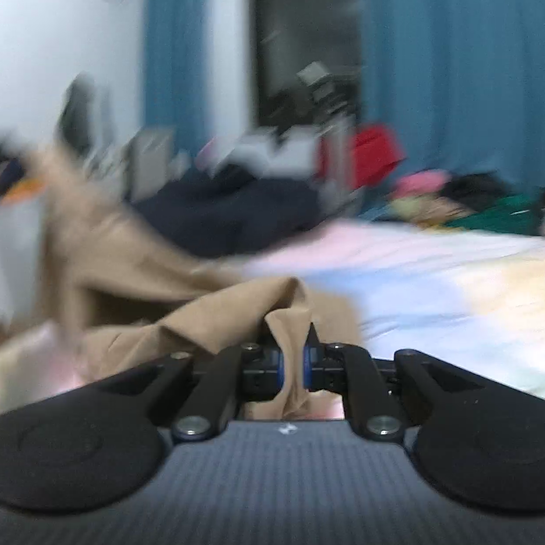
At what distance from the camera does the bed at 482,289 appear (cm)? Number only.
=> 49.1
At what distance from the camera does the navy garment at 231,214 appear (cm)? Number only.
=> 61.9
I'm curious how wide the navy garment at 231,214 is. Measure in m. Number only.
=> 0.181
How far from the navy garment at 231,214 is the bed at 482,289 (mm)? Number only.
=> 482
